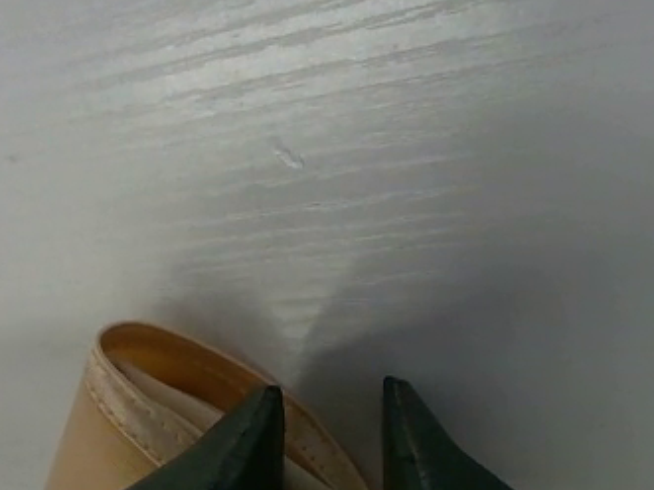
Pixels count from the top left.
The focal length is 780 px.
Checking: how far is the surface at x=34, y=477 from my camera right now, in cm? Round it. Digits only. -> 19
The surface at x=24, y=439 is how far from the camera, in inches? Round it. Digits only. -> 8
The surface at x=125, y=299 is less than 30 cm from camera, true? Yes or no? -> yes
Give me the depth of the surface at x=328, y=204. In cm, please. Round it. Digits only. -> 14
